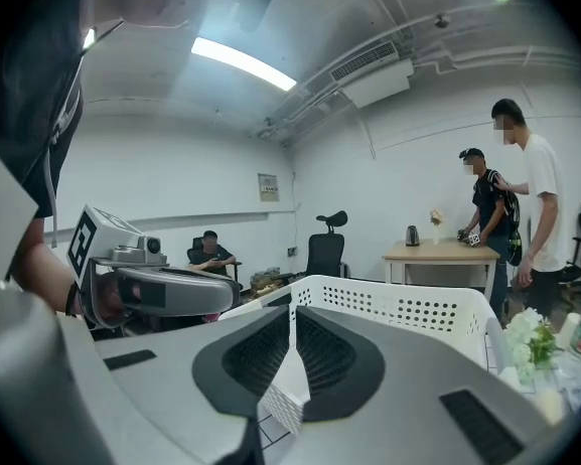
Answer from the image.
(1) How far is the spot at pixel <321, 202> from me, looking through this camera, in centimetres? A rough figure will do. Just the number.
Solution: 297
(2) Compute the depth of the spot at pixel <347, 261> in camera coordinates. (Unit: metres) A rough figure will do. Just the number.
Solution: 2.70
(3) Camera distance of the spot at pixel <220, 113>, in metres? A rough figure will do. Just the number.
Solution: 1.91
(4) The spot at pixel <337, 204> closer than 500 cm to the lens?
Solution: yes
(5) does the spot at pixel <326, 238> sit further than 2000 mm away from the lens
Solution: no
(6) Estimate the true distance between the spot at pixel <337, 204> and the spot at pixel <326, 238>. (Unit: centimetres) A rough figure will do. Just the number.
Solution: 155
